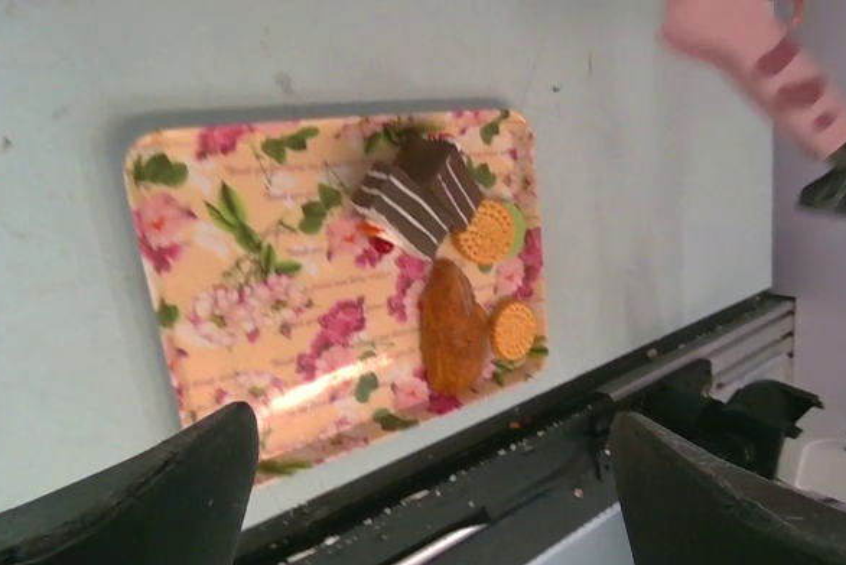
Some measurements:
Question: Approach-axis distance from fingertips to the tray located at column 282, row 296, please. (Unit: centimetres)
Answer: Roughly 19 cm.

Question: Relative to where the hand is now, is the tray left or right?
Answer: Left.

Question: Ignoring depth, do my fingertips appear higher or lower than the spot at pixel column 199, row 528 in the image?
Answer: Higher.

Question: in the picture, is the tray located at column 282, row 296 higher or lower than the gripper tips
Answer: Higher.

